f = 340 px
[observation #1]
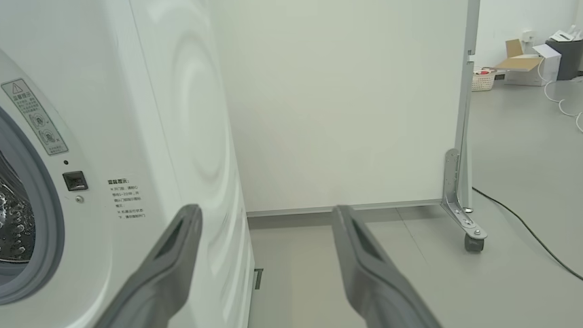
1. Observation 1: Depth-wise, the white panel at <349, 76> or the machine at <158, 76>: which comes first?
The machine
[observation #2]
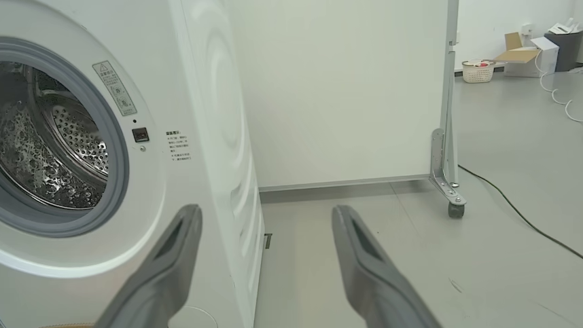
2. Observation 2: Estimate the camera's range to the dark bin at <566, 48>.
2.82 m
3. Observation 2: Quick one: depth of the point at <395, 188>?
1.22 m
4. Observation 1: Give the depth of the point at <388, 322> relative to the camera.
0.07 m
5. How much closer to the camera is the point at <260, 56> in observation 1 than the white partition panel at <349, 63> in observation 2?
0.16 m
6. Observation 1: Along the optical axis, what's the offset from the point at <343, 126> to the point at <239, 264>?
-0.22 m
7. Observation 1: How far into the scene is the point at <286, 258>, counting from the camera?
0.91 m
